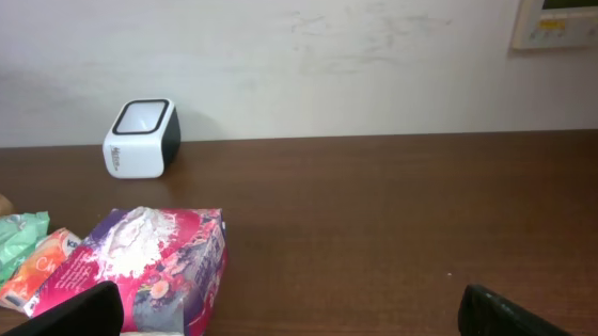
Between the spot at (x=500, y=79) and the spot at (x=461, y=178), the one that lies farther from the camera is the spot at (x=500, y=79).
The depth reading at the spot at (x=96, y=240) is 29.2cm.
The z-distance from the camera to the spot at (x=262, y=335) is 27.5cm.
